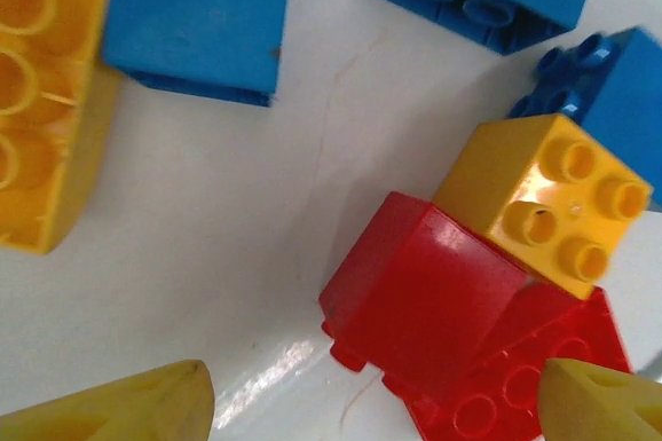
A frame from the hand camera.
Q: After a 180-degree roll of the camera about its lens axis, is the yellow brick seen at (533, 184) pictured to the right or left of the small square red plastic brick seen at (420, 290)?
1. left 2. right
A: 1.
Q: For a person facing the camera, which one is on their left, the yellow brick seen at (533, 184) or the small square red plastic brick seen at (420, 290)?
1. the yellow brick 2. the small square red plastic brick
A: 1.
